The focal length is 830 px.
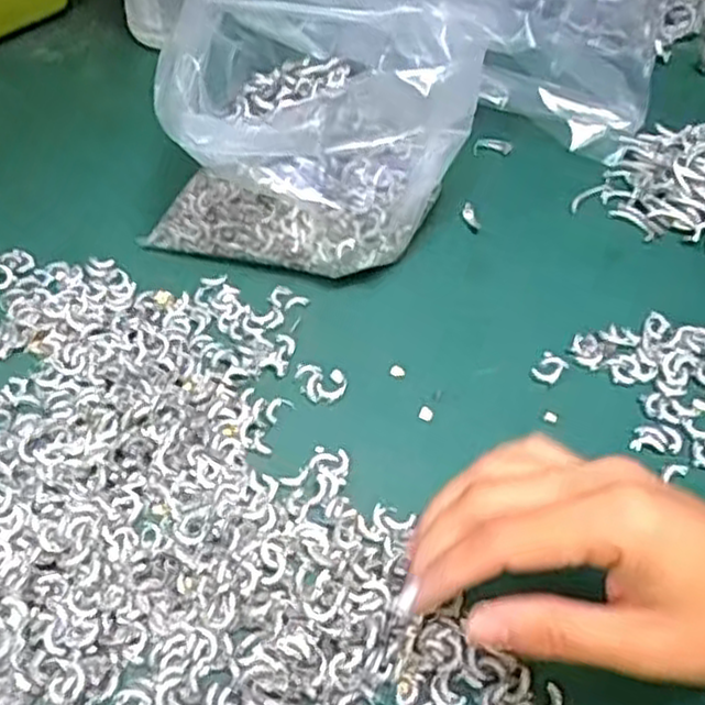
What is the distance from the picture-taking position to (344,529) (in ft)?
1.13

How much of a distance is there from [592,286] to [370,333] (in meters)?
0.12

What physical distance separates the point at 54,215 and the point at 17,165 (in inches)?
2.27

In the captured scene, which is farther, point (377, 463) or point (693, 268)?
point (693, 268)

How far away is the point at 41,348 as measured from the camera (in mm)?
408

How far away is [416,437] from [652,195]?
0.21 meters

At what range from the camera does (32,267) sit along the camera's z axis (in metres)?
0.45

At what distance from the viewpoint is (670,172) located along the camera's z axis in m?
0.48

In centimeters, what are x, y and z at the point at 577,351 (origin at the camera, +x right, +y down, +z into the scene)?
(11.0, -0.1, 41.0)

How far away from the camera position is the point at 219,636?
0.32 meters

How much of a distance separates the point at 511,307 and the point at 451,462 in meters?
0.10

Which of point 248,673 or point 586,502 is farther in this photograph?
point 248,673

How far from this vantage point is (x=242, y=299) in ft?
1.42

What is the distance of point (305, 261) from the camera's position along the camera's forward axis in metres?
0.44

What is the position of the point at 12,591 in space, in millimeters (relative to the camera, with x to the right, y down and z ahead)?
(-134, 94, 322)

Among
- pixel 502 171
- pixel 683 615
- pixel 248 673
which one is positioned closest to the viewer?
pixel 683 615

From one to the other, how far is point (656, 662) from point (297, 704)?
0.13m

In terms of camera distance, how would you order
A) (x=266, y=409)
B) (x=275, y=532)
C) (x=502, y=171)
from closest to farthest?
(x=275, y=532), (x=266, y=409), (x=502, y=171)

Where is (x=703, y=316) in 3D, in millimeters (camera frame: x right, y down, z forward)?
(176, -18, 423)

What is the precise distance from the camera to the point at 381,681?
0.31m

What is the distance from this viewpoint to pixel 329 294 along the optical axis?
434mm

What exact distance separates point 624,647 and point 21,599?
0.22 m

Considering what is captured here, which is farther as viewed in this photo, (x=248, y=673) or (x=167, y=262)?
(x=167, y=262)
